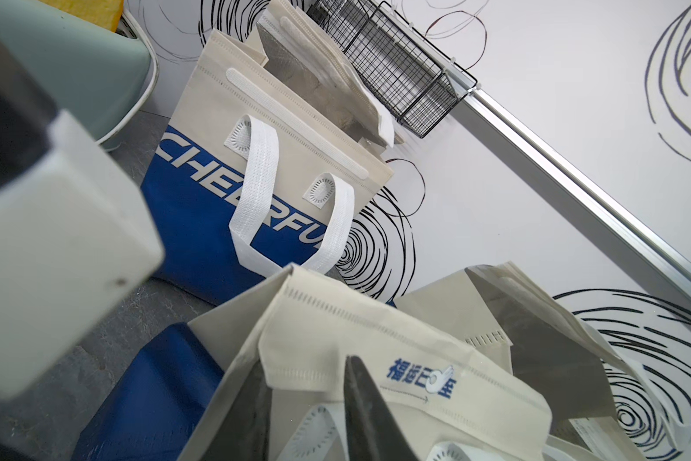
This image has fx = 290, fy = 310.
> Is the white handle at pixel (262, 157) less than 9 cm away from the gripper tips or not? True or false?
false
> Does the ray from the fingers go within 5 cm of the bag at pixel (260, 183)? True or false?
true
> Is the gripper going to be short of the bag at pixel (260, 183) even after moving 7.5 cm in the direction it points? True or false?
true
